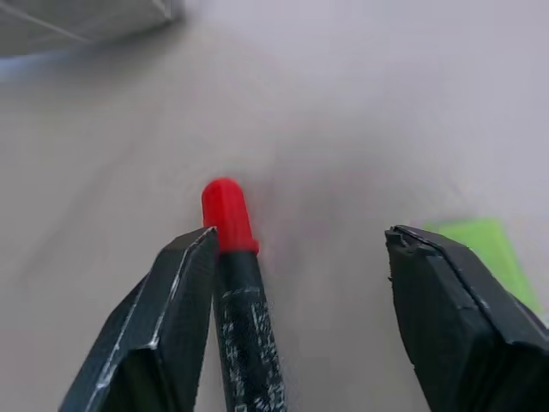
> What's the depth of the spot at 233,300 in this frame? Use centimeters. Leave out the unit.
10
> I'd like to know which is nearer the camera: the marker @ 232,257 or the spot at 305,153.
marker @ 232,257
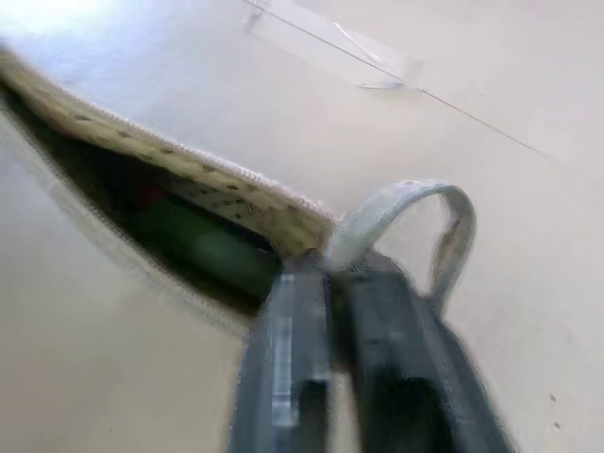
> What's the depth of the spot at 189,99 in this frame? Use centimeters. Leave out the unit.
29
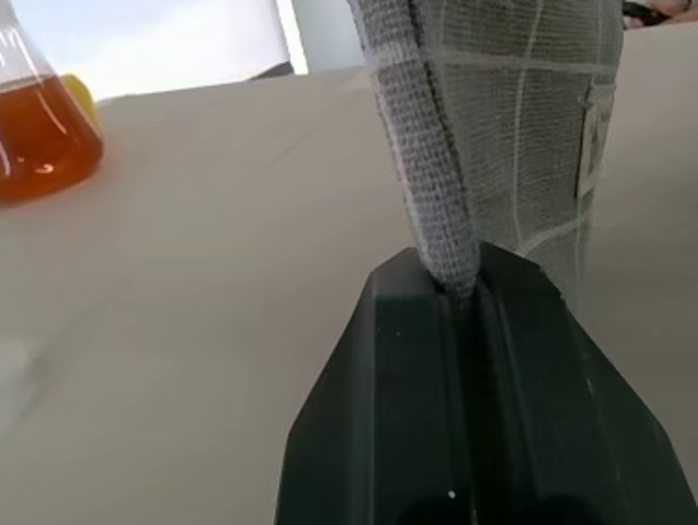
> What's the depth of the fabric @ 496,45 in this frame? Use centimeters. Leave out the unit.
10
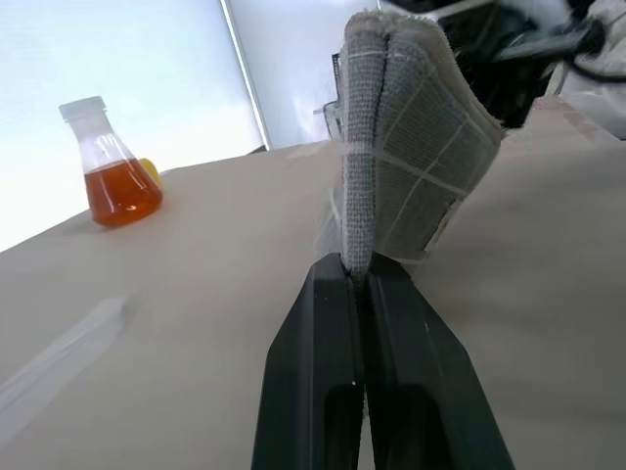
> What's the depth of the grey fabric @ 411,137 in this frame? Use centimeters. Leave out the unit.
10
